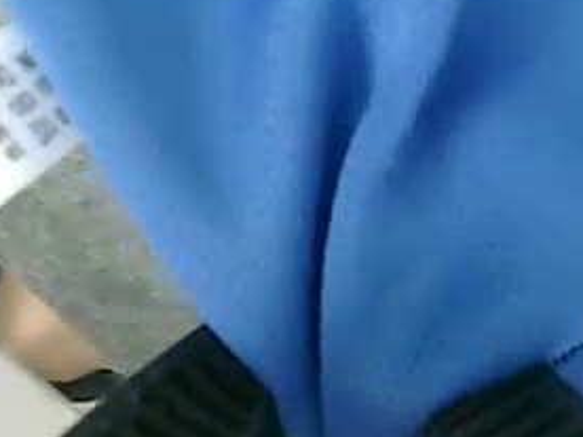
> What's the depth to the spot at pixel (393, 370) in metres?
About 0.112 meters
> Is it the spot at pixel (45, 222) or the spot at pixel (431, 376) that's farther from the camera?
The spot at pixel (45, 222)
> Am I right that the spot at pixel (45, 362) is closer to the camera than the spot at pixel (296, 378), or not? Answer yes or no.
No
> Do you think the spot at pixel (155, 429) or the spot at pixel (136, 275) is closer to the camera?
The spot at pixel (155, 429)
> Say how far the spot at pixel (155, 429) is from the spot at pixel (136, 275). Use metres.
About 0.144 meters
